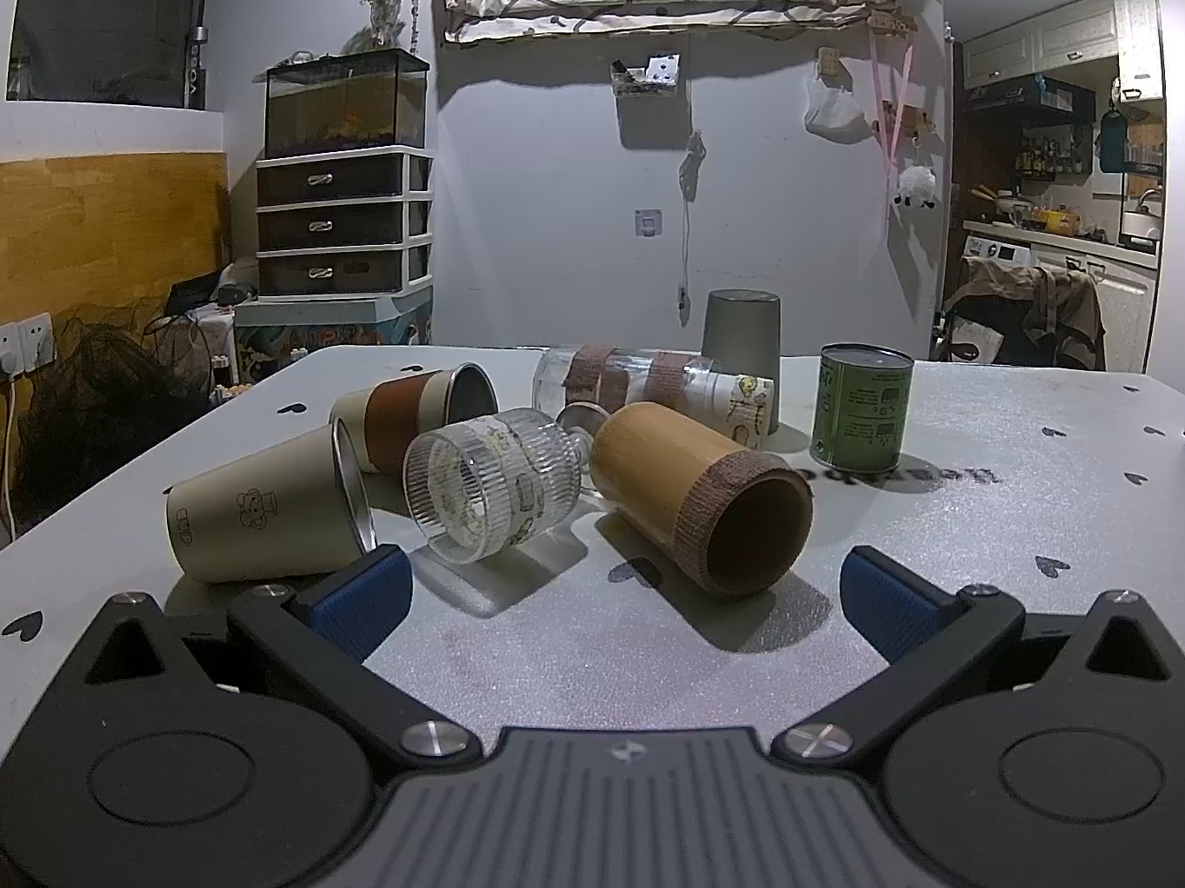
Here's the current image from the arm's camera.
estimated width of the tan cup at (669, 473) ... 6.5 centimeters
the tan cup at (669, 473)-the green can at (862, 394) closer to camera ... the tan cup
Distance (the green can at (862, 394), the tan cup at (669, 473)) ... 19.7 centimeters
